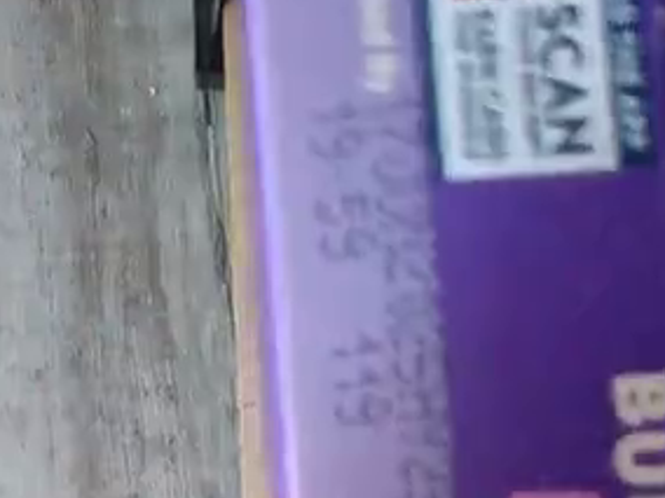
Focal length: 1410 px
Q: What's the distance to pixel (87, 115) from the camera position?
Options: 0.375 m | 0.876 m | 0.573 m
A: 0.375 m
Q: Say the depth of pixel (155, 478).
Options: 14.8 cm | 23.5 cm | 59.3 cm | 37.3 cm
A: 37.3 cm
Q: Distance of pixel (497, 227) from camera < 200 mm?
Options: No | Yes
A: Yes
